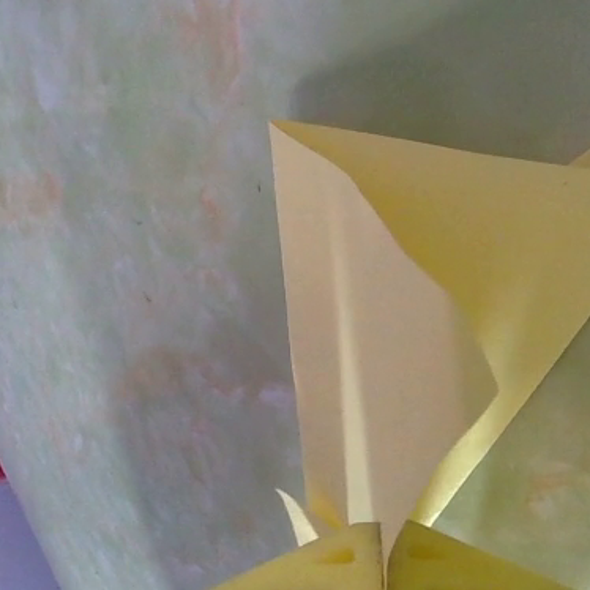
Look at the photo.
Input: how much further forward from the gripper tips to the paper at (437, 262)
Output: 0.039 m
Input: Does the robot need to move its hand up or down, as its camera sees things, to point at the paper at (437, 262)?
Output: up
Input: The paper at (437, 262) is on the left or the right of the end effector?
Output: right
